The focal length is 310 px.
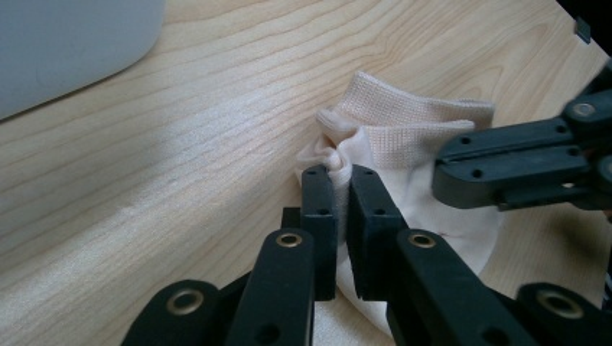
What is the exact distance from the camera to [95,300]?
0.287 ft

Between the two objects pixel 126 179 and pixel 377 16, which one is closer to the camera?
pixel 126 179

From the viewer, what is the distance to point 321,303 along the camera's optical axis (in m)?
0.111

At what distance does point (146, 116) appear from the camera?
4.50 inches

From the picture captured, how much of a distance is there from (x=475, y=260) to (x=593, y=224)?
0.458 ft

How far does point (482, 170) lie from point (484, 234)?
66 millimetres

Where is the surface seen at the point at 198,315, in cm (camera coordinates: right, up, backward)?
(-1.8, -2.4, -5.2)

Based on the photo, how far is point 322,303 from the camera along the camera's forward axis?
11.1 cm

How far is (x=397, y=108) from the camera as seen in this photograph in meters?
0.124

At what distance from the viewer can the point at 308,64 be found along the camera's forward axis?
159 mm

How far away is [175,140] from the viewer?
0.115 metres

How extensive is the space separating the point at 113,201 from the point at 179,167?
0.076ft

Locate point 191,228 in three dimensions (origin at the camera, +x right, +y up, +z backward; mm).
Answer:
(-39, -19, -106)

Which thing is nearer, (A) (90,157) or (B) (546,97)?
(A) (90,157)

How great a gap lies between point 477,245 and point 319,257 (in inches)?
4.04

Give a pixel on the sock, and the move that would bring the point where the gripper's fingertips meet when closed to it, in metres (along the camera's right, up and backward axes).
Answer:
(412, 136), offset (0.030, 0.021, -0.004)

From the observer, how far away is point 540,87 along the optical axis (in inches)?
10.37
